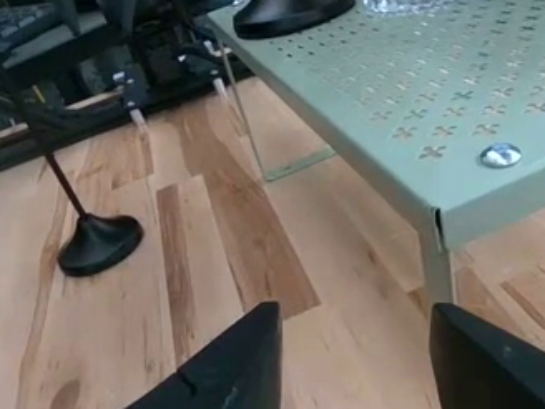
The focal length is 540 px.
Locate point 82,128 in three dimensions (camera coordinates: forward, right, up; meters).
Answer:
(0.682, -0.231, 0.091)

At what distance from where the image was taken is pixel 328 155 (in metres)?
0.455

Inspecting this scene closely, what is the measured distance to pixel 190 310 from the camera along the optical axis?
34.0 cm

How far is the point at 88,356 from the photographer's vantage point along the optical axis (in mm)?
332

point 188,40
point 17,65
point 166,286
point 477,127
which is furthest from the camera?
point 17,65

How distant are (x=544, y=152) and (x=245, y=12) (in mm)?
208

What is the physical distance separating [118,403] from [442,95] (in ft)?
0.765

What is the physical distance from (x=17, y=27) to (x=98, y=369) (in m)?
0.940

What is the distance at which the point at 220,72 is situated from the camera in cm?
68.8

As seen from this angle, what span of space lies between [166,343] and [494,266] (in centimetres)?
19.4

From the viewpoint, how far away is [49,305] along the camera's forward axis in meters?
0.395

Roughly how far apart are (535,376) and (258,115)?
0.524 meters

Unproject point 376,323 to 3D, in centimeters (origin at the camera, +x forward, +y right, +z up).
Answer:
(28.0, 5.6, -6.3)

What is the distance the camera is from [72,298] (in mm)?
394

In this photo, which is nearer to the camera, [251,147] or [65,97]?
[251,147]

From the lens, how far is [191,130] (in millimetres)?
598

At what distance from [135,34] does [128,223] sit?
31.1 centimetres

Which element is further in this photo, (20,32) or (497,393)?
(20,32)

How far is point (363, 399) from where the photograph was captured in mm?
243

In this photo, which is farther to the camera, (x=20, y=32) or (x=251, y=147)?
(x=20, y=32)

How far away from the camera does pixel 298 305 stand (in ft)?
1.025

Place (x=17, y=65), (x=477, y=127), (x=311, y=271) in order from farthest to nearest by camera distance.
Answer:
(x=17, y=65)
(x=311, y=271)
(x=477, y=127)

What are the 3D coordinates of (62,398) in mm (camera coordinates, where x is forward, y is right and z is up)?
(308, -119, -110)
